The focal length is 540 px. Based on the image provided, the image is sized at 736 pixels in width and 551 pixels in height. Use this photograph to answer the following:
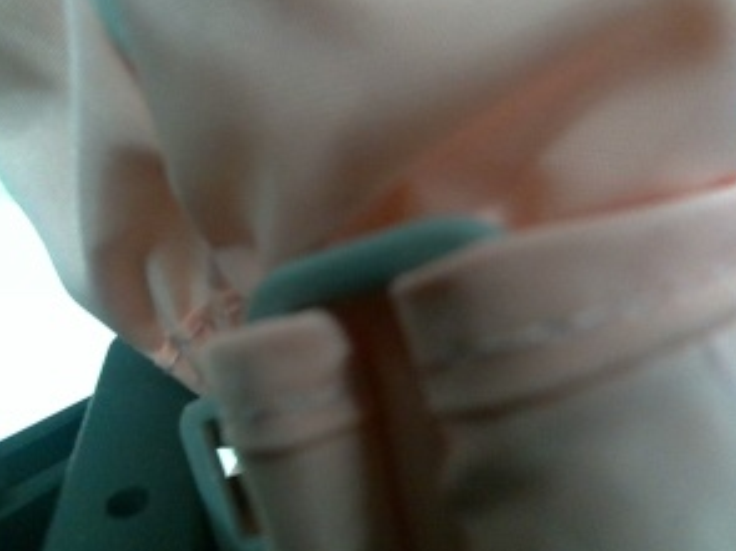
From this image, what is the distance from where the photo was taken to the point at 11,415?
0.269 m

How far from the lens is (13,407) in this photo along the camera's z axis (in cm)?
27.0

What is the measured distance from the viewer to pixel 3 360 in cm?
27.8

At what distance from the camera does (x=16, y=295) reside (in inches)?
11.43

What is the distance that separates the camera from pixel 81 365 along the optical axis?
28.1cm

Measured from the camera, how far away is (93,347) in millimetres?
285
